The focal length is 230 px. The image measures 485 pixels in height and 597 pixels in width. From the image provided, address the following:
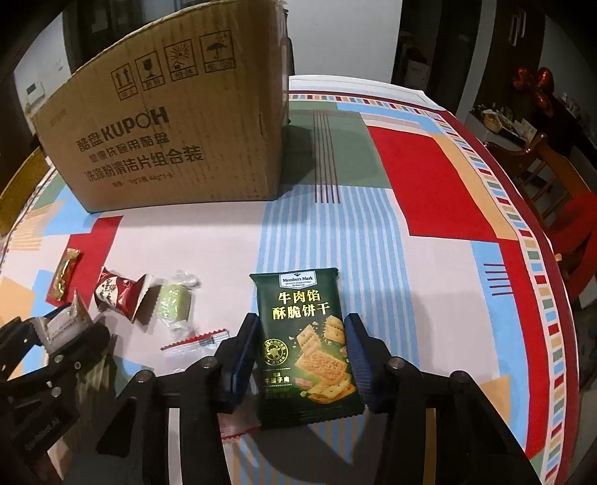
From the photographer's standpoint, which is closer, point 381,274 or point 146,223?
point 381,274

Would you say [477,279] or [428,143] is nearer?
[477,279]

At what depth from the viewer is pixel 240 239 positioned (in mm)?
156

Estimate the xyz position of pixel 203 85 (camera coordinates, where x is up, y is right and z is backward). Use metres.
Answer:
(0.092, -0.053, -0.090)

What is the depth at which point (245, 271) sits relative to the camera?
14.3cm

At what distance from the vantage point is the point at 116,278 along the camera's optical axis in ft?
0.390

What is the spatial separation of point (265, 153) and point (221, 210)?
2.42 inches

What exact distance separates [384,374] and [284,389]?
52mm

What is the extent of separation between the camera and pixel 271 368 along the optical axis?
104 mm

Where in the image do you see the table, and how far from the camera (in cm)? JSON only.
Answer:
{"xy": [429, 231], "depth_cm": 16.1}

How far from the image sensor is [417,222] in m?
0.166

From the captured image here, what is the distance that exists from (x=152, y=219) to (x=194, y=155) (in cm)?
7.7

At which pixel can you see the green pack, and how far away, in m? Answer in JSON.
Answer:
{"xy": [308, 343], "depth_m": 0.110}

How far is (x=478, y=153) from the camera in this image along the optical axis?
24.8 centimetres

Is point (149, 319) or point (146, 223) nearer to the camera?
point (149, 319)

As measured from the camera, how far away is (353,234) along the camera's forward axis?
159 mm

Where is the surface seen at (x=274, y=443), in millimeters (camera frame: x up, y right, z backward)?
(-96, -14, -89)

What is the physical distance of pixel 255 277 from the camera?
0.130 metres

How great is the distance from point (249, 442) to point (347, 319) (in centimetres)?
8.6
